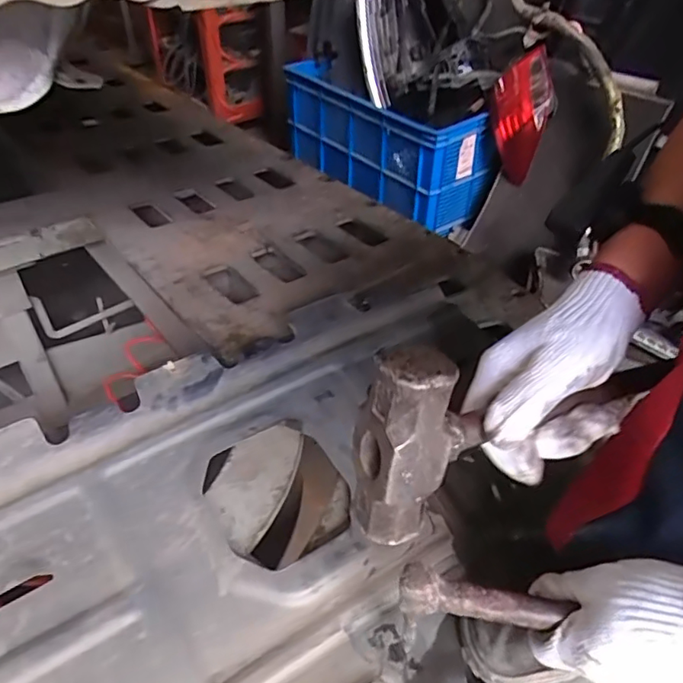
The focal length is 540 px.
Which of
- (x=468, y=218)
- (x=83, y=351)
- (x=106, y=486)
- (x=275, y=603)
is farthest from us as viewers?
(x=468, y=218)

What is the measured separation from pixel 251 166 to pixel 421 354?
1.16 meters

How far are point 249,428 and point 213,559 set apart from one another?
0.15 m

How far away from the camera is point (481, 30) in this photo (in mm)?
2109

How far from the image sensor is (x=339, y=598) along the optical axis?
496 mm

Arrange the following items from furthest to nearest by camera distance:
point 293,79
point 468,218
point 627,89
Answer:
1. point 293,79
2. point 468,218
3. point 627,89

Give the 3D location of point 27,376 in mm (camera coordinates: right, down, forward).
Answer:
(-733, 83, 1266)

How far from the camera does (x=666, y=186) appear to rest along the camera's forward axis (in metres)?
0.38

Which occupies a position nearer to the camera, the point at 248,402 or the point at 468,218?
the point at 248,402

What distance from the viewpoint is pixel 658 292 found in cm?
37.8

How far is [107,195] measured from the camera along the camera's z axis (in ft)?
3.73

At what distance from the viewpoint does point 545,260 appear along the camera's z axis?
164.9 cm

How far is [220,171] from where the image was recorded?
127.1 centimetres

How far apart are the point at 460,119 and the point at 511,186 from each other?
281 mm

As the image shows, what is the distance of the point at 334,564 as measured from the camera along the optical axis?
0.51 m

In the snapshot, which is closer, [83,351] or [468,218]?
[83,351]

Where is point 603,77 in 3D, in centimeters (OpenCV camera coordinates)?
(76.1, -76.8, 158.0)

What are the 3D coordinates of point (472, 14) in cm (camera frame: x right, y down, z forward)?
(49.5, -123.7, 205.8)

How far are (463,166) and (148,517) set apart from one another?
1.60m

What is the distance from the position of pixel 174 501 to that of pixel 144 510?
30 mm

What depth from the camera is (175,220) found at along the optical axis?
1077mm

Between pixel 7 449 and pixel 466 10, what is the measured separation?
2158 millimetres

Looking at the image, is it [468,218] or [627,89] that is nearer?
[627,89]
